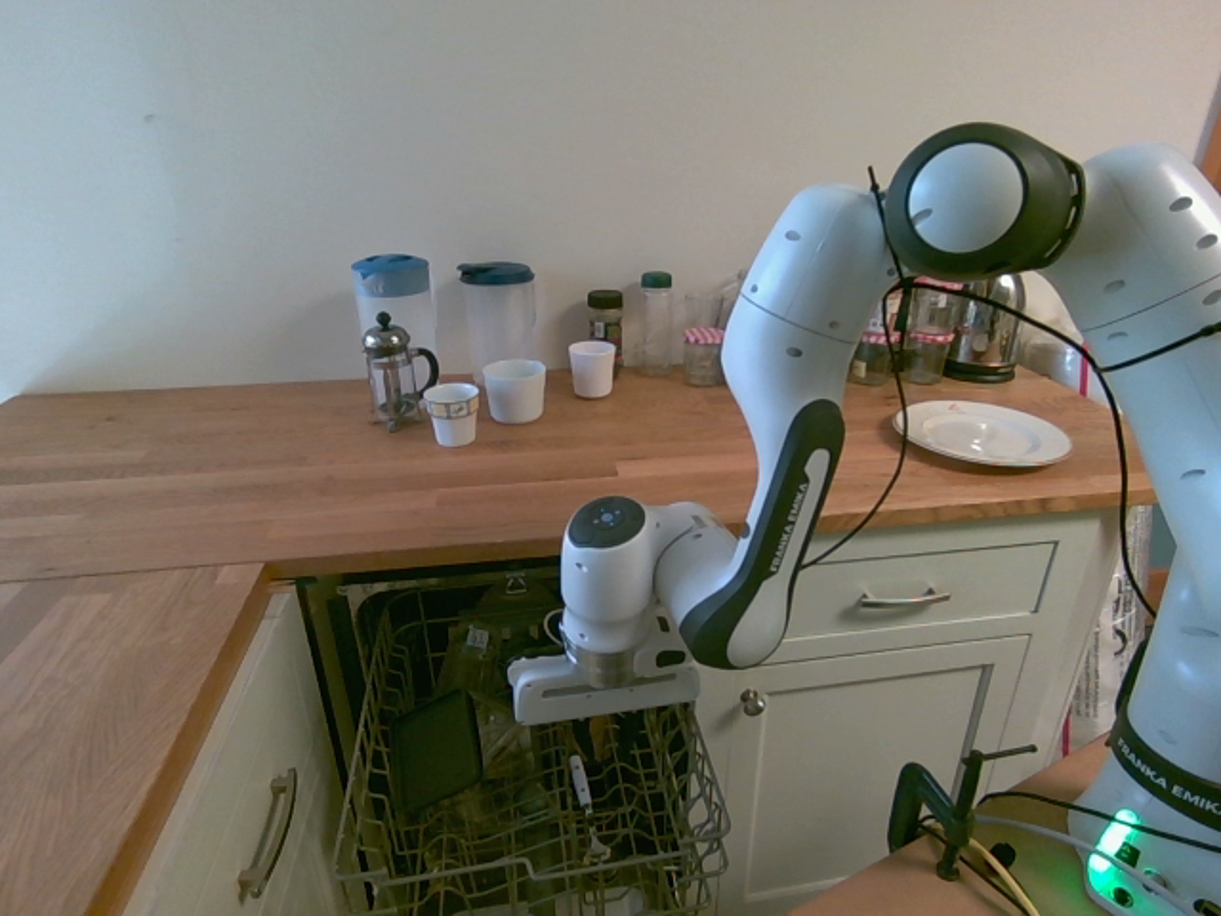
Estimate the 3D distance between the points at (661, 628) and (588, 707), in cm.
11.6
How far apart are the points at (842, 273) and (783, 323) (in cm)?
5.5
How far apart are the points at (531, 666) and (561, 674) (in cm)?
3.2
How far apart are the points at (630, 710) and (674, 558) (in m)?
0.216
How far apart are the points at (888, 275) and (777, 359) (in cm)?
10.1
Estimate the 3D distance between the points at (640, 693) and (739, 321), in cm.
40.8
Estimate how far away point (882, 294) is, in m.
0.581
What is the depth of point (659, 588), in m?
0.716
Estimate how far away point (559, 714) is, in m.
0.798
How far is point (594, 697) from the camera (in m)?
0.793
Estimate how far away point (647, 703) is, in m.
0.812
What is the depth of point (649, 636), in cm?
75.5
